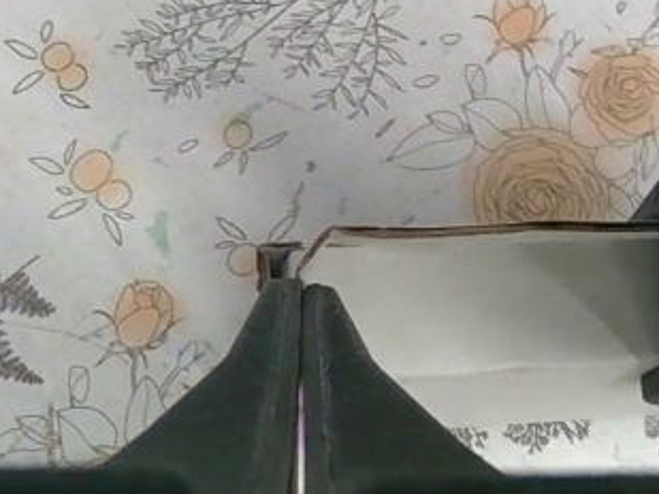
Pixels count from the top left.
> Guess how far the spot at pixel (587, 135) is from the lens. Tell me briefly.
26.7 centimeters.
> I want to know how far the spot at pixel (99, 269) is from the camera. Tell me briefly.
25.8 centimeters from the camera.
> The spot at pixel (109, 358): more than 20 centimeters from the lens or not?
yes
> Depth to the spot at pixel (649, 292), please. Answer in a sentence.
That's 16.5 centimeters.
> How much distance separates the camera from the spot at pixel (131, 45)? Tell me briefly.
Roughly 26.9 centimeters from the viewpoint.
